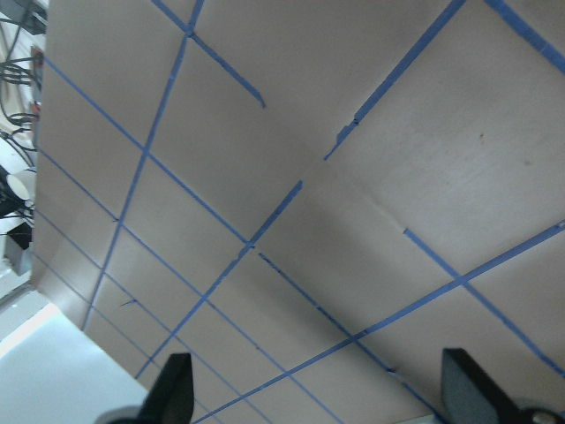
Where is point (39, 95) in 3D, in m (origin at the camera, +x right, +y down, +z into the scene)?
(-0.491, -0.236, 0.820)

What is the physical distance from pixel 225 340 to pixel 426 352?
18.23 inches

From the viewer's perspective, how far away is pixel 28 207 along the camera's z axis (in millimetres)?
1156

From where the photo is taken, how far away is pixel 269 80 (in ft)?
1.676

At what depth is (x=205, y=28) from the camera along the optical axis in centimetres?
51.4

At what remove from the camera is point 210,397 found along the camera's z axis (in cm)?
113.5

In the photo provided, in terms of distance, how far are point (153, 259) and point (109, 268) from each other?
0.645 feet

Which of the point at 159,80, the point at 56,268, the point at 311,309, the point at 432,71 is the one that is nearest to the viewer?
the point at 432,71

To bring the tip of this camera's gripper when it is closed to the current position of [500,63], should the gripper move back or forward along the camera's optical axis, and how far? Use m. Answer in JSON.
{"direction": "forward", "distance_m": 0.224}

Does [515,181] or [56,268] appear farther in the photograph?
[56,268]

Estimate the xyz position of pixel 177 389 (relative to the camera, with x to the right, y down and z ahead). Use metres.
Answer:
(-0.032, 0.054, 0.125)

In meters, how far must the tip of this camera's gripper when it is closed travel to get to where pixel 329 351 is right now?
0.631

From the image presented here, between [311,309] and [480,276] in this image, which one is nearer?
[480,276]

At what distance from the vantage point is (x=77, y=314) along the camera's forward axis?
4.251ft

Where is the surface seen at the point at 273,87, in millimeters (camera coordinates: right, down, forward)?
(-13, -157, 514)

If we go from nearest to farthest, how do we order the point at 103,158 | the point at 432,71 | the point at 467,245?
the point at 432,71
the point at 467,245
the point at 103,158

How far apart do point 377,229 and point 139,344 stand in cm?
90.3

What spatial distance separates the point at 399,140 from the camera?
0.472 metres

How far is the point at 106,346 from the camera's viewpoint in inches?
52.33

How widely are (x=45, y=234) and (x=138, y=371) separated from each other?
53.0cm

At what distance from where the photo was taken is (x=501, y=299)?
1.705ft

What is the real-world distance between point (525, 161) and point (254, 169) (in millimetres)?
345

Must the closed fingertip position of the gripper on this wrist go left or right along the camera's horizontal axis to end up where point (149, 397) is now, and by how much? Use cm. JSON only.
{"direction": "left", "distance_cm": 5.0}

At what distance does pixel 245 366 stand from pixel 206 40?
70.9cm

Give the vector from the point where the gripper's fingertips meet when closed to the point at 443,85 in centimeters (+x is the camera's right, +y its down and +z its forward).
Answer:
(15.1, -18.8, 25.7)

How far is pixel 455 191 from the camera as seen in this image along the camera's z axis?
0.474m

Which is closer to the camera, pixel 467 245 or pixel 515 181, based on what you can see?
pixel 515 181
